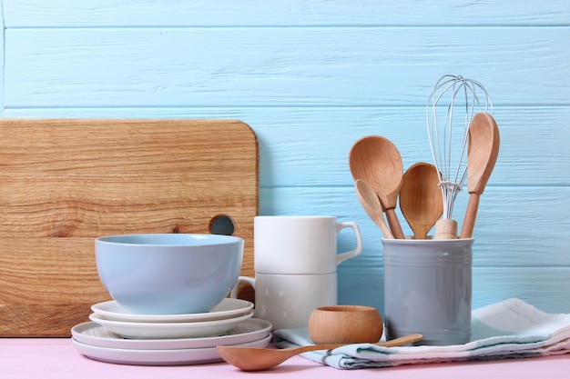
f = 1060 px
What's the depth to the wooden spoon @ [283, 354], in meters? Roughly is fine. About 1.00 meters.
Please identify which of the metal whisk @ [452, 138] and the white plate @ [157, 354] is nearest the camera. The white plate sits closer.
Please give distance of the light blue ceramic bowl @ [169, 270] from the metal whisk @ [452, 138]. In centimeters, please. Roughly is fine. Approximately 43 centimeters.
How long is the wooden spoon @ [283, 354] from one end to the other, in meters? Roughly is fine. Approximately 0.19 meters.
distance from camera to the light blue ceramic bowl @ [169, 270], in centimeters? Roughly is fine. I'd say 103 centimeters.
